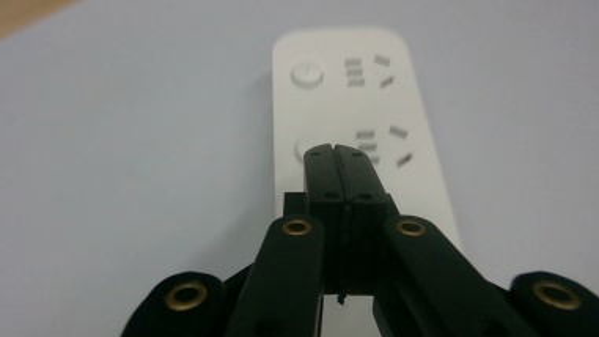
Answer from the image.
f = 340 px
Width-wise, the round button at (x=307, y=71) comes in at 15 mm.
